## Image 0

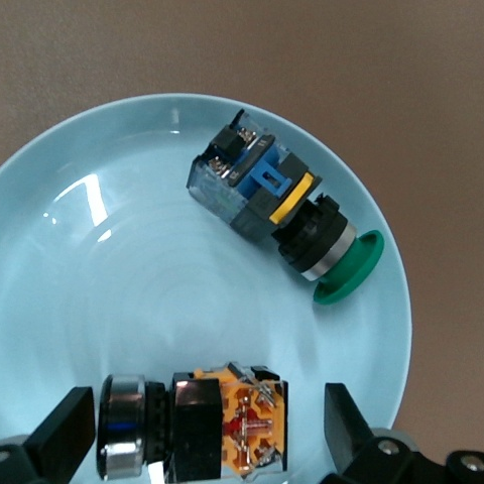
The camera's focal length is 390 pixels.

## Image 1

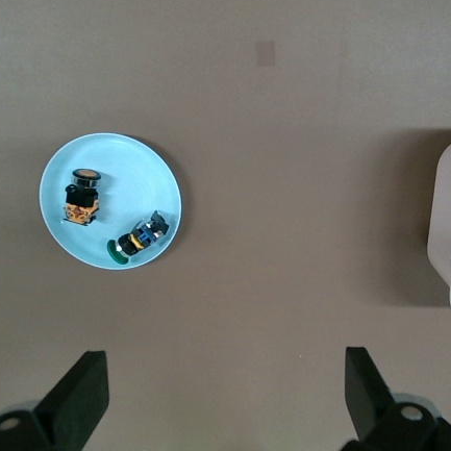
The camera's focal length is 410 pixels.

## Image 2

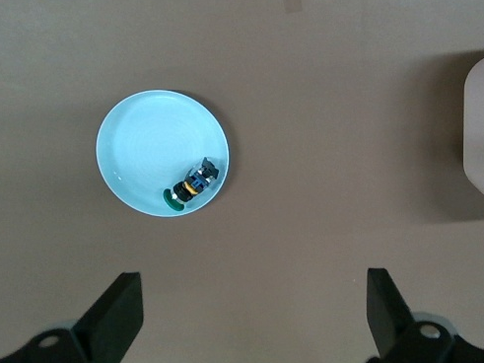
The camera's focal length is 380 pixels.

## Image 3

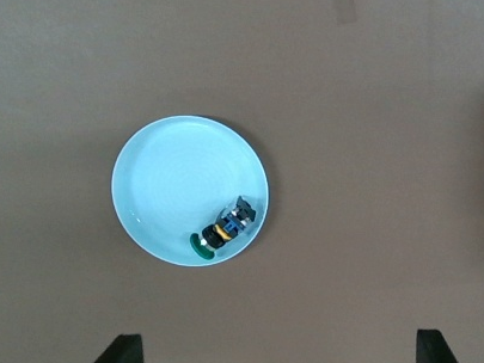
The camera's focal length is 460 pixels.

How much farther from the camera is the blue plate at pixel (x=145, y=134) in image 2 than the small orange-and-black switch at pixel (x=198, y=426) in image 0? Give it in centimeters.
40.4cm.

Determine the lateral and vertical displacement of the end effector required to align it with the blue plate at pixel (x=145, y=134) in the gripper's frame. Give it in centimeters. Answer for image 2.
Left 18.3cm; up 2.7cm.

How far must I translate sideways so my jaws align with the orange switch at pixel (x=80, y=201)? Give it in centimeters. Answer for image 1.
Left 21.1cm.

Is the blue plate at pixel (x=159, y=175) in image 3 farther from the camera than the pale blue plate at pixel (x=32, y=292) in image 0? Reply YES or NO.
YES.

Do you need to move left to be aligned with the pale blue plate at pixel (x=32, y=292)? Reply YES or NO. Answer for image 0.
YES.

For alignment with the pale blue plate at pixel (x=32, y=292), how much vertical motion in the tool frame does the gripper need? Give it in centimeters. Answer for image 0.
Up 4.4cm.

